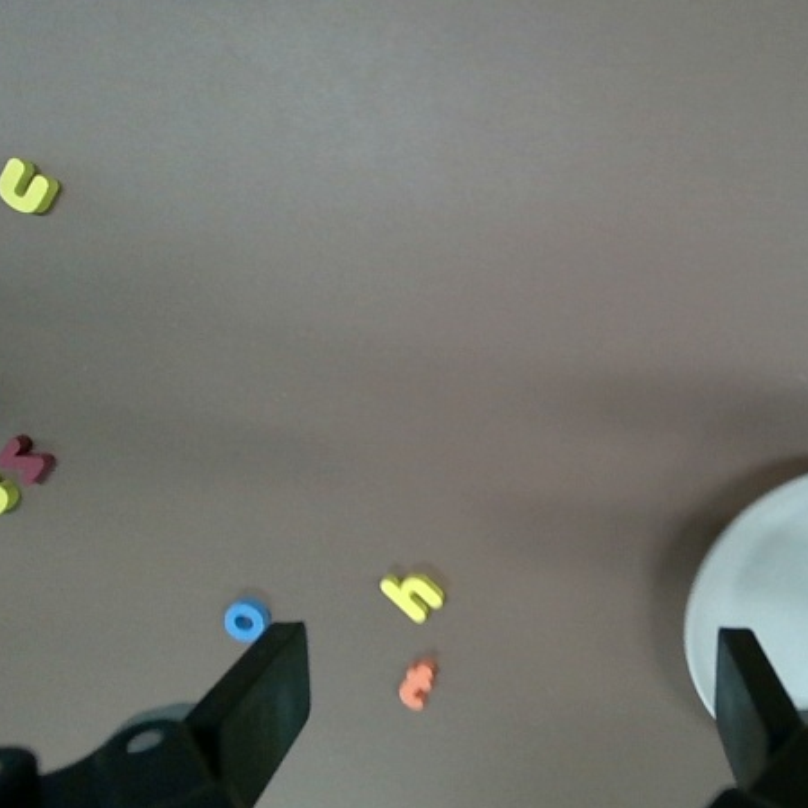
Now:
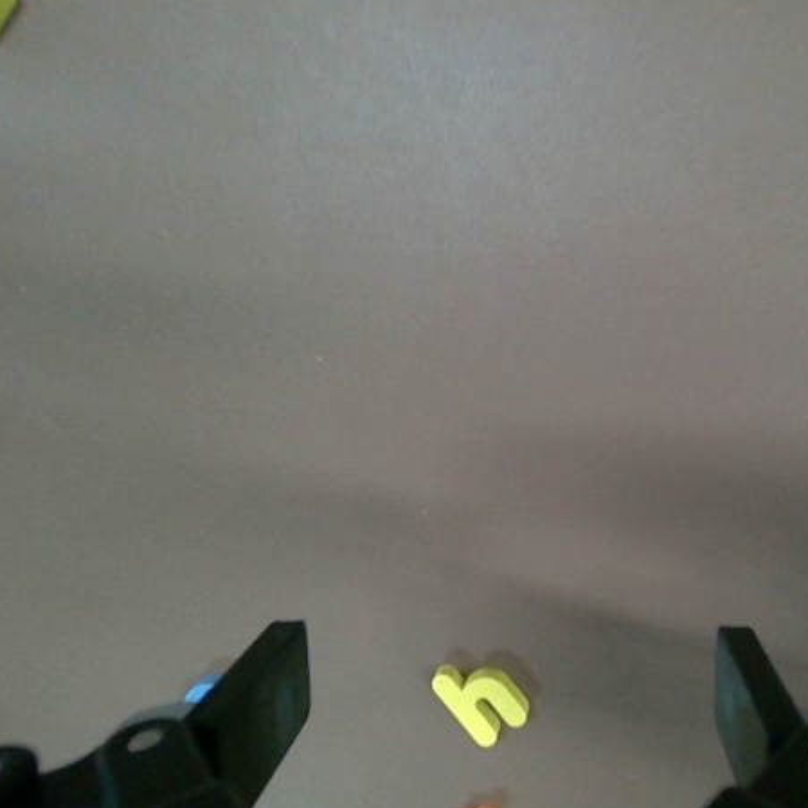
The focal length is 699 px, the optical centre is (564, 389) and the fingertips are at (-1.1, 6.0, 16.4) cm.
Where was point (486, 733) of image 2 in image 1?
[418, 614]
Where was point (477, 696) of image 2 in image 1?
[410, 591]
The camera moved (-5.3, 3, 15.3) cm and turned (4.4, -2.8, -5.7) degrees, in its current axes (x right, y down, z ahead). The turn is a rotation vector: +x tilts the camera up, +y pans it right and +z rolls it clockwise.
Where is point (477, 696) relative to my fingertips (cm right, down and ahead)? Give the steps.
Same point in image 1: (410, 591)
Lens distortion: small
Corrected for the turn = (410, 591) rotated by (-4.4, 2.8, 5.7) degrees = (420, 633)
Disparity in y = 633 - 696 = -63 px
Pixels from centre = 633 - 389 = 244 px
Depth = (focal length · move down - pixels from centre · move ahead) / disparity = (699 · 3 - 244 · 15.3) / (-63) = (2097 - 3733.2) / (-63) = -1636.2 / (-63) = 26.0 cm
Right of the camera = (x - centre x) · depth / focal length = (477 - 564) · 26.0 / 699 = -3.2 cm
Down from the camera = (y - centre y) · depth / focal length = (696 - 389) · 26.0 / 699 = 11.4 cm
From the fingertips = (right, down, depth) - fingertips = (-3.2, 11.4, 26.0) - (-1.1, 6.0, 16.4) = (-2.1, 5.4, 9.6) cm
Is that point where the fingertips would close? no
